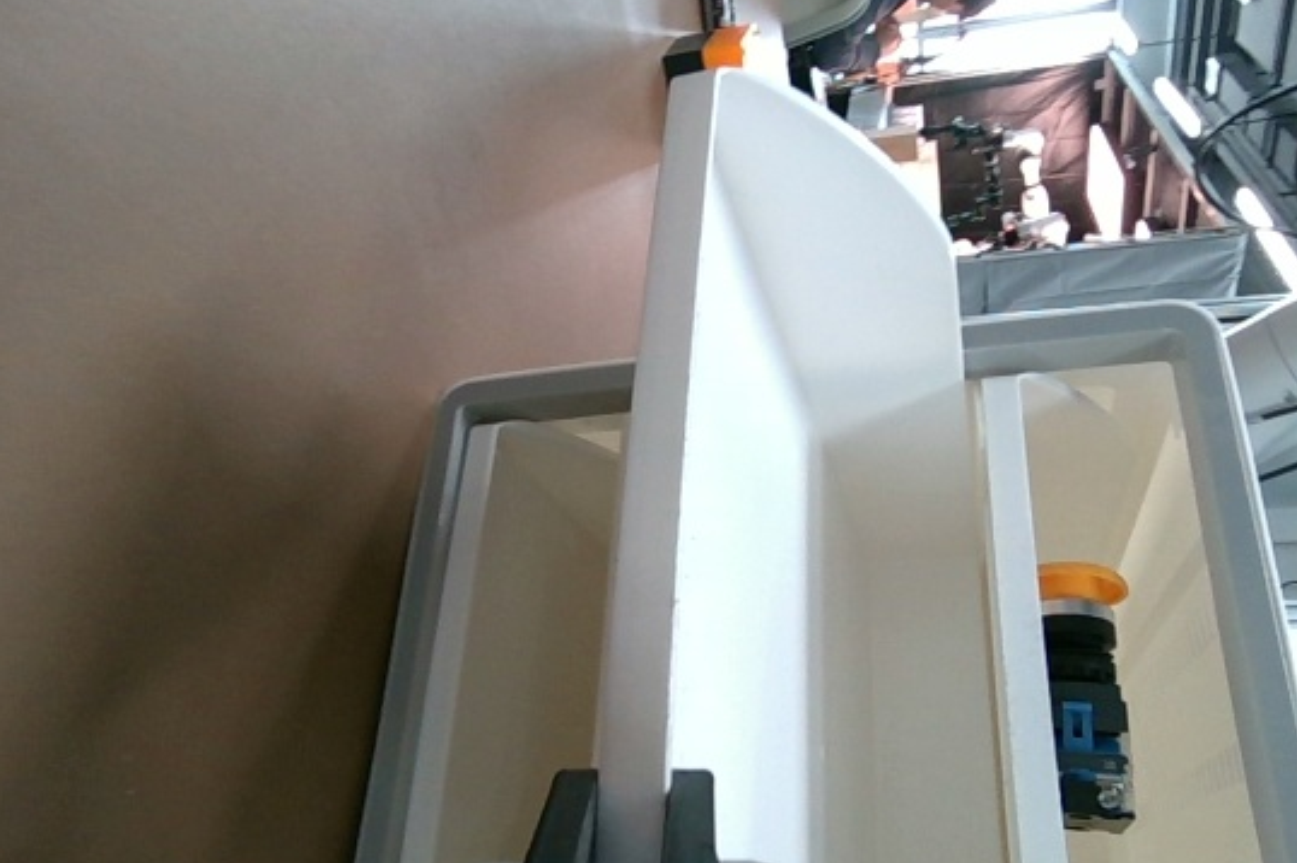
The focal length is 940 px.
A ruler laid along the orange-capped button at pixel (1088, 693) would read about 0.081 m.
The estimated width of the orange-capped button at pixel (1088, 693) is 0.021 m.
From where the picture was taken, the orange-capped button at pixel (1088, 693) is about 0.283 m away.
